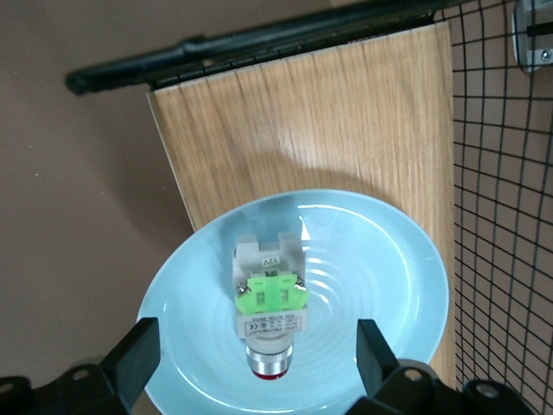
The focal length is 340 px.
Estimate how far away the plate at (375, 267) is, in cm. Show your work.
True size ≈ 17.7 cm
Edge pixels: (143, 302), (448, 302)
Apparent size = 448 - 143 = 305 px
Depth = focal length × true size / apparent size = 340 × 17.7 / 305 = 19.7 cm
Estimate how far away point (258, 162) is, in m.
0.18
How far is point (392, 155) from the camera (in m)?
0.19
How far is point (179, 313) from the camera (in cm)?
18.9
